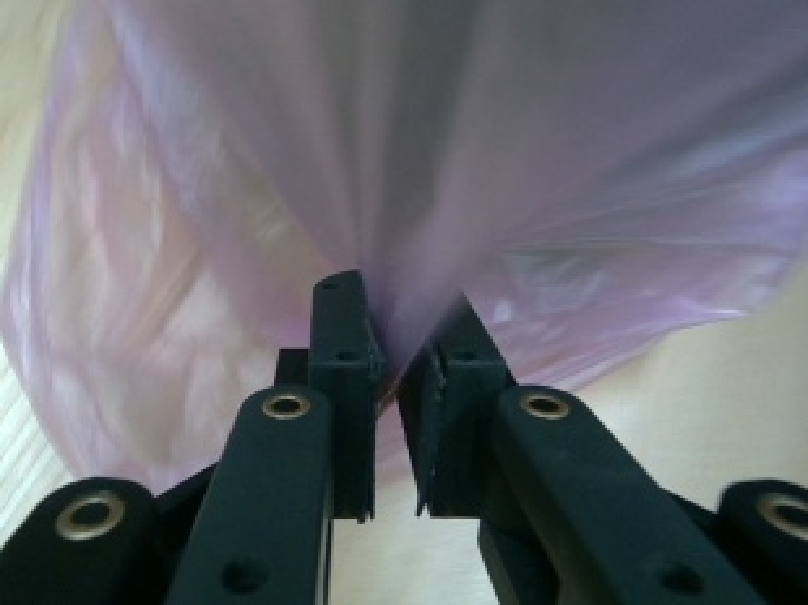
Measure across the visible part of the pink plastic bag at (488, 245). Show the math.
True size ~ 24.7 cm
Edge pixels: (14, 245), (804, 245)
Apparent size = 804 - 14 = 790 px
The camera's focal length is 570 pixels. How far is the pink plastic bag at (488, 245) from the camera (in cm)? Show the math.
Depth = focal length * true size / apparent size = 570 * 24.7 / 790 = 17.8 cm
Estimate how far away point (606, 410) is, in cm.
15.0
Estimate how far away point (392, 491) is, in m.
0.132
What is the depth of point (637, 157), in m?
0.179
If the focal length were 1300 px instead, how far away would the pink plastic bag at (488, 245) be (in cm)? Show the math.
Depth = focal length * true size / apparent size = 1300 * 24.7 / 790 = 40.6 cm
